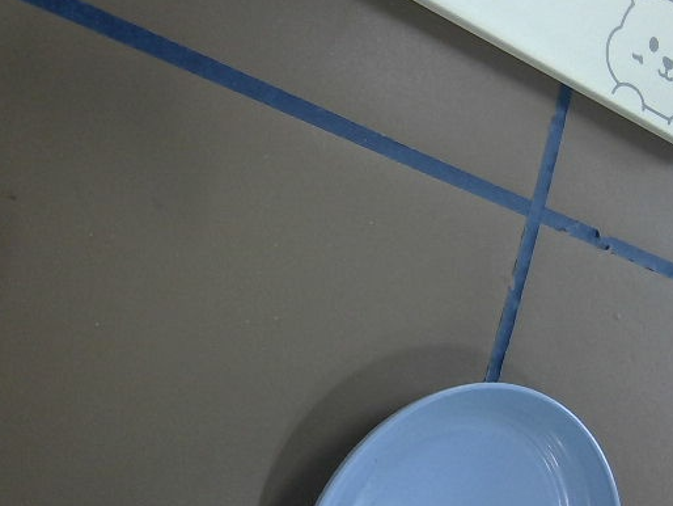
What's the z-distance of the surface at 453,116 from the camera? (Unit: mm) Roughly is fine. About 327 millimetres from the camera.
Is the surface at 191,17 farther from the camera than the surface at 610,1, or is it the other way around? It's the surface at 610,1.
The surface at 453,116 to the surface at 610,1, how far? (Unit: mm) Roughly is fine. Looks like 133 millimetres.
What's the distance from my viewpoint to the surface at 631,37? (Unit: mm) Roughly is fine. Looks like 370 millimetres.
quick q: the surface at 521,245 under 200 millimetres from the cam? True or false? False.
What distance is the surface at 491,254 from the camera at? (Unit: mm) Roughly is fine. It's about 340 millimetres away.
